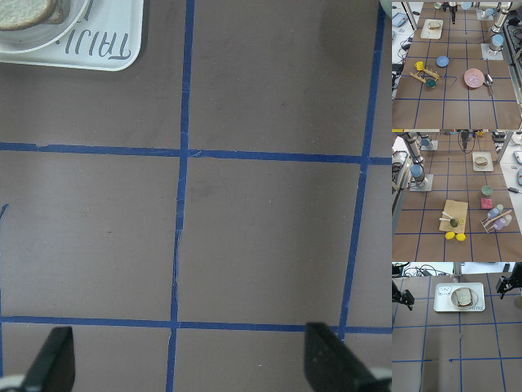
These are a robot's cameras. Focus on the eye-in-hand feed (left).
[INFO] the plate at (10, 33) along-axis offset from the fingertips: 32.5 cm
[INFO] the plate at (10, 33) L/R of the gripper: Left
